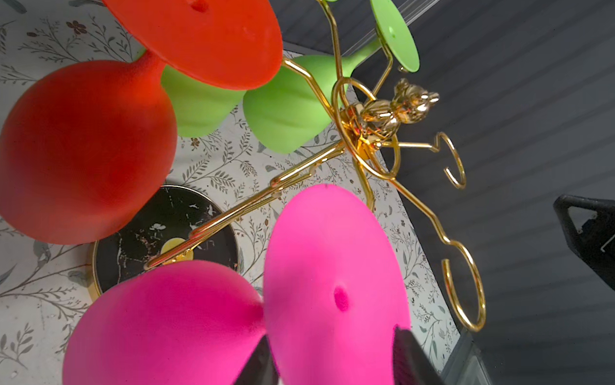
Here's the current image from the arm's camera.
Question: Is the surface at (x=560, y=253) in front of the surface at (x=187, y=304), as seen from the camera? Answer in JSON.
Answer: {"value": false}

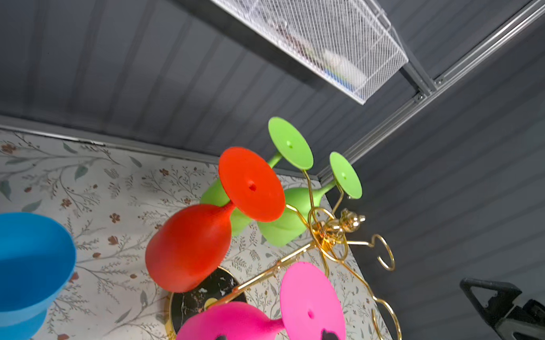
Question: Is the surface at (x=23, y=269) in front of the surface at (x=41, y=208), as seen from the camera? Answer in JSON.
Answer: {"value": true}

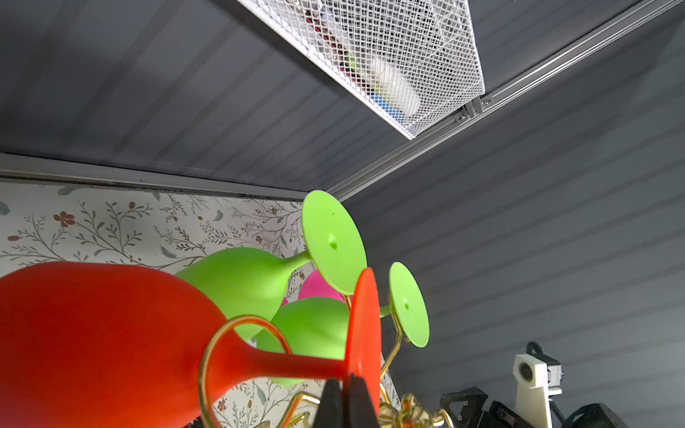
Question: Is the surface at (x=511, y=278) in front of the surface at (x=421, y=425), as seen from the camera? Answer in JSON.
Answer: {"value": false}

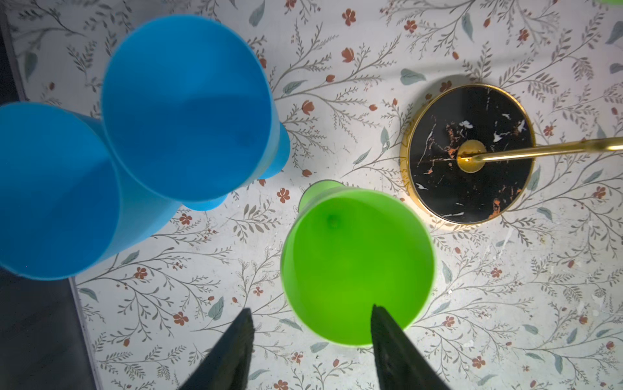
Question: Is the surface at (x=567, y=43) in front of the surface at (x=415, y=287), as seen from the camera? Answer in JSON.
Answer: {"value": false}

